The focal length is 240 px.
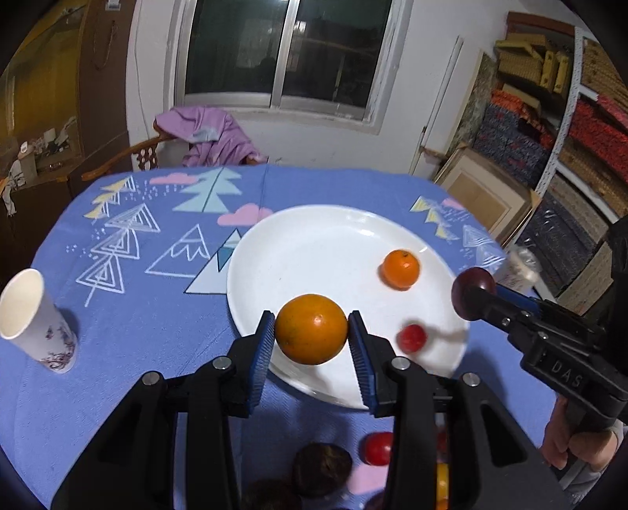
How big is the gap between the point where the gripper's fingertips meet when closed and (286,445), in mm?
109

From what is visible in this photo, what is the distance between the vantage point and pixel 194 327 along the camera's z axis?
7.92 inches

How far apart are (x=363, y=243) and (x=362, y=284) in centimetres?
6.8

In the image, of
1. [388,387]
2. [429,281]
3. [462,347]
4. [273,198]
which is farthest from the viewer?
[273,198]

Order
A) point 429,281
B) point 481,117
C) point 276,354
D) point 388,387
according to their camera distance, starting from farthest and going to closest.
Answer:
point 481,117
point 429,281
point 276,354
point 388,387

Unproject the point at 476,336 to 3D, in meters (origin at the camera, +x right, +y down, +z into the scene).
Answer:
(0.215, 0.101, 0.247)

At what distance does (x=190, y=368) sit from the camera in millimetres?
172

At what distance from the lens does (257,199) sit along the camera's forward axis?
36.1cm

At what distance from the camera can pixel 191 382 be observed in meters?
0.061

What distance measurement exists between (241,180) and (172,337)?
29.5 cm

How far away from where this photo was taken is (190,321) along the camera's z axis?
205mm

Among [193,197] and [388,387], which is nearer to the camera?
[388,387]

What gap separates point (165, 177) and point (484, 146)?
5.443ft

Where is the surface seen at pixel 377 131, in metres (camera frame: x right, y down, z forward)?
(0.386, -0.730, 1.214)

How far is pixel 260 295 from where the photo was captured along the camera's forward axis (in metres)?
0.227

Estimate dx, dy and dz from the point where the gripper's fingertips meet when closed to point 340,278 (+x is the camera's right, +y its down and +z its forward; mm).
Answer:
(34, -12, 141)

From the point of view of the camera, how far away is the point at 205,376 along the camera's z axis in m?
0.065

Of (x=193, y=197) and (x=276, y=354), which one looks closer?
(x=276, y=354)

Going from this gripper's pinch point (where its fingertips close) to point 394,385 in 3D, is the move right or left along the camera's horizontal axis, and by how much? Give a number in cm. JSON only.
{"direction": "right", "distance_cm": 2.7}

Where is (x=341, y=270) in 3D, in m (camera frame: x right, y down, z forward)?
(0.036, 0.014, 0.281)

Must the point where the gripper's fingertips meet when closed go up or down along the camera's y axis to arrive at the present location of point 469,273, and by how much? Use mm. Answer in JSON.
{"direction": "up", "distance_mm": 24}

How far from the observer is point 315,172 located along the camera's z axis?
46.2 cm

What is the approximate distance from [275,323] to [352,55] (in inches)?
57.38

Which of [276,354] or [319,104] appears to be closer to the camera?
[276,354]

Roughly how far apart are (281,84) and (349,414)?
1371 millimetres

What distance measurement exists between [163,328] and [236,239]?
0.469 feet

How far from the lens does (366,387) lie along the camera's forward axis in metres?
0.073
